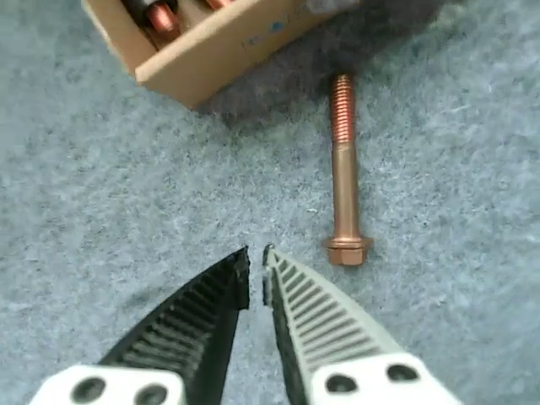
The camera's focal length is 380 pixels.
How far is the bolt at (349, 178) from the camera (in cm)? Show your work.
Real span ≈ 7.4 cm
Edge pixels: (347, 265), (352, 83)
Span in pixels = √((352 - 347)² + (265 - 83)²) = 182 px
Depth = focal length × real span / span in pixels = 380 × 7.4 / 182 = 15.5 cm
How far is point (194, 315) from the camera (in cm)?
9.9
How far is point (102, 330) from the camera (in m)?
0.18
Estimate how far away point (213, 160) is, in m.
0.17
